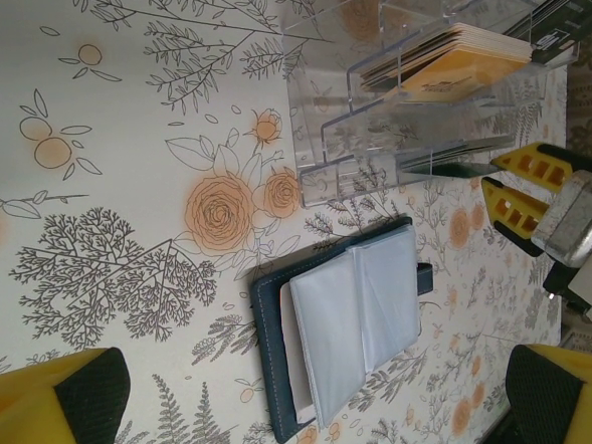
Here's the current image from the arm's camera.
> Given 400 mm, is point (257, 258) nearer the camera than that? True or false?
True
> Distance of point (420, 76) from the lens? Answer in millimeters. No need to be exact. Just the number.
173
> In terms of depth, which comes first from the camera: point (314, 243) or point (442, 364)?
point (314, 243)
